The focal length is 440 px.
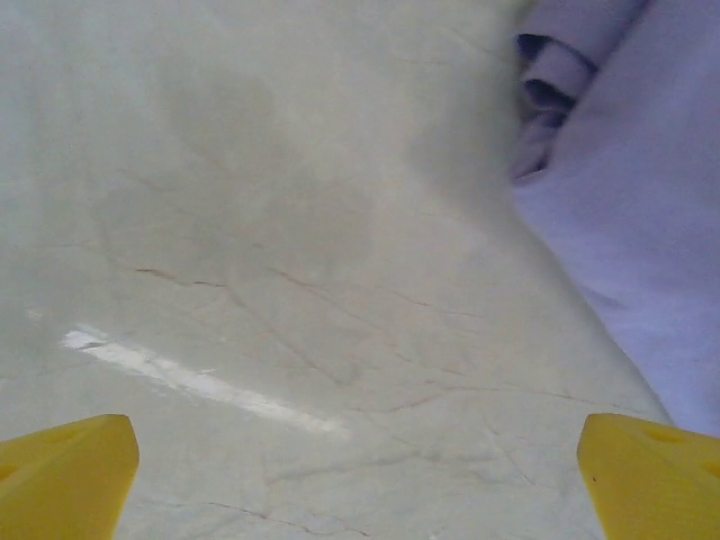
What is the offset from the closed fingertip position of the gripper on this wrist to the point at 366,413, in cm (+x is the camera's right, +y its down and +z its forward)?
(0.4, 2.2, 8.6)

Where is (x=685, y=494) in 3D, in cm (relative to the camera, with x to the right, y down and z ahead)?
(5.0, 3.3, 6.5)

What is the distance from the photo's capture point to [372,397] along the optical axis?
0.18 m

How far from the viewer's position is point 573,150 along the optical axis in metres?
0.13

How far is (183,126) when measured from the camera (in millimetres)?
128

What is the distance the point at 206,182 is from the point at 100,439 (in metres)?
0.08

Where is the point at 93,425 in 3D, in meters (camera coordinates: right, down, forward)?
(-0.049, 0.029, 0.083)

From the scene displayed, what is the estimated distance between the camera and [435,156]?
0.501ft

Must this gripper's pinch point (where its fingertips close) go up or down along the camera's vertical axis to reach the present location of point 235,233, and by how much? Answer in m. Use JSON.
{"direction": "up", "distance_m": 0.047}

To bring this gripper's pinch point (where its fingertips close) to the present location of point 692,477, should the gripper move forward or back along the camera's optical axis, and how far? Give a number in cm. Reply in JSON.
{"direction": "back", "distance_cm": 2.9}

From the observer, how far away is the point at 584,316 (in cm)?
19.5

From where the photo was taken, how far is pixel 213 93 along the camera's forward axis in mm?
128

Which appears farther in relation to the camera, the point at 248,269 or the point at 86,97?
the point at 248,269

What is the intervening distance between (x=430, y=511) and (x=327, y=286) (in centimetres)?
12.7

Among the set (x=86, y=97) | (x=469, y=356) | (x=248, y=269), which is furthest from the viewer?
(x=469, y=356)

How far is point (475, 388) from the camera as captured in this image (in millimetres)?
190

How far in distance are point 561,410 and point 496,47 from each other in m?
0.16

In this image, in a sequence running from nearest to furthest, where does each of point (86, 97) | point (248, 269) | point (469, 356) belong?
point (86, 97) → point (248, 269) → point (469, 356)

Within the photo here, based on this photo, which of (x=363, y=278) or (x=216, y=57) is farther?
(x=363, y=278)

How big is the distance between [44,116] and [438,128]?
0.12 meters

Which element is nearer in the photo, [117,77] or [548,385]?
[117,77]

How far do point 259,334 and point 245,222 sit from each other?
0.132 feet

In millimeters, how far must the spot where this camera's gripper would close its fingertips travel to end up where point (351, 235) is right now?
77

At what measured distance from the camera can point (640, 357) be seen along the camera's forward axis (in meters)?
0.20

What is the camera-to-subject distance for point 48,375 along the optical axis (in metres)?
0.14

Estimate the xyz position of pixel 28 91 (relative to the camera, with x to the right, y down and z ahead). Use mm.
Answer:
(-86, -48, 116)

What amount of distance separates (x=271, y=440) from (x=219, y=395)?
0.03 meters
